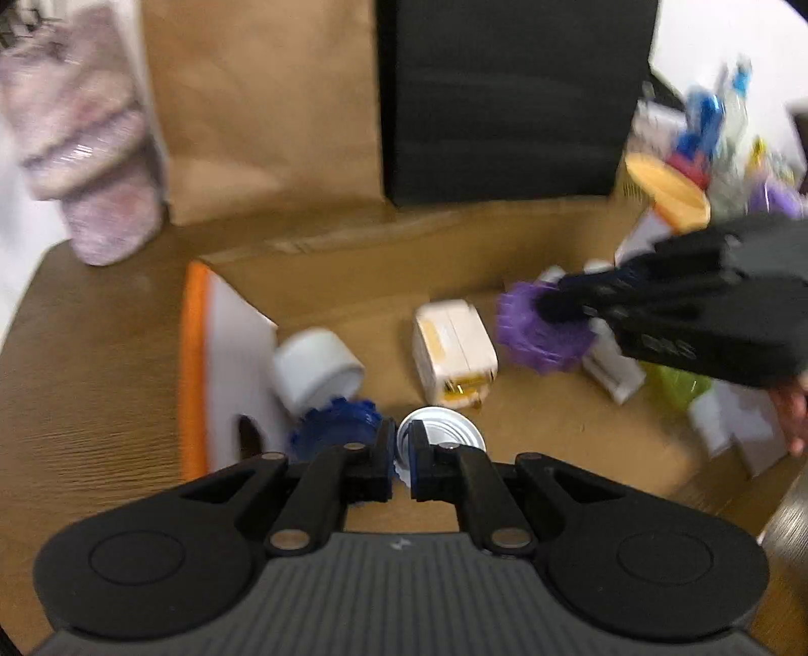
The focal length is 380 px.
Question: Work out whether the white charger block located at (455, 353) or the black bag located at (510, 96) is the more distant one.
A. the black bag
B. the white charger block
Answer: A

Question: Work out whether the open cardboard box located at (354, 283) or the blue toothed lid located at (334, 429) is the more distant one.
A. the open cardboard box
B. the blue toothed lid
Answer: A

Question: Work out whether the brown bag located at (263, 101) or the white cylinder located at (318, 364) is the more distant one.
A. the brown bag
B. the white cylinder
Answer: A

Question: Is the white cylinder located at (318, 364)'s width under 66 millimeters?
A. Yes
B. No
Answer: A

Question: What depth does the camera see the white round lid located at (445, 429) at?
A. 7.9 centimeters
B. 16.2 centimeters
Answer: B

